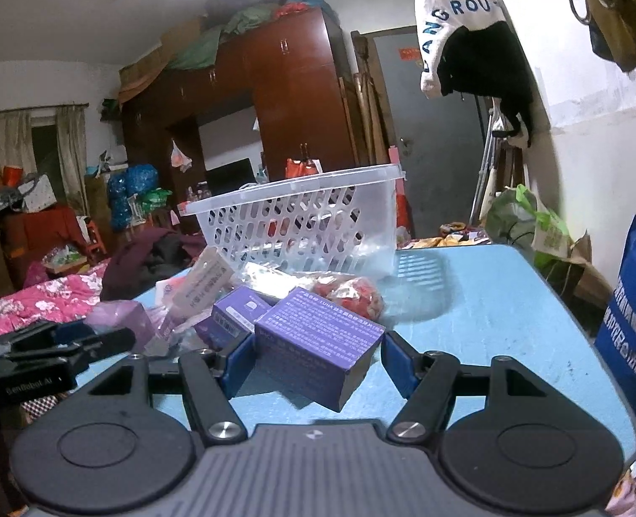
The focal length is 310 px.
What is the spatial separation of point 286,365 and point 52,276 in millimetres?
3005

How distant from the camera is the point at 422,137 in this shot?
235.1cm

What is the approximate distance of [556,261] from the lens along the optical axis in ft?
2.02

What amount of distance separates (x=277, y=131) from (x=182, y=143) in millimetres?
1261

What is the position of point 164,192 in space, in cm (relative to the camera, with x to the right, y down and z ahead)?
(-157.5, -68.4, 291.1)

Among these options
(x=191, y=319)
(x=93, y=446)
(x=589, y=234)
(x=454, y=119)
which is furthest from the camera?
(x=454, y=119)

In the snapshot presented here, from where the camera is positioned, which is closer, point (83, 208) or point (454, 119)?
point (454, 119)

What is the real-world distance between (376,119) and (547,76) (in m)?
1.87

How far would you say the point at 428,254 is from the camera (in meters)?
0.41

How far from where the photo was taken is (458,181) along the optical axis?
236.3 cm

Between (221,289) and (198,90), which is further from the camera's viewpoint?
(198,90)

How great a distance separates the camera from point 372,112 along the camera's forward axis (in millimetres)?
2469

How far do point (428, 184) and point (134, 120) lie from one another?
3217mm

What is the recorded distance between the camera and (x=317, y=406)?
0.603ft

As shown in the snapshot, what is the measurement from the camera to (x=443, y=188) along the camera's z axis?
2.42 metres

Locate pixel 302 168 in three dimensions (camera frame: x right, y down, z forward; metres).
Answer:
(-0.120, -0.711, 2.416)

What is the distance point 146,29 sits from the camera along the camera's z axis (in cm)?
246.9
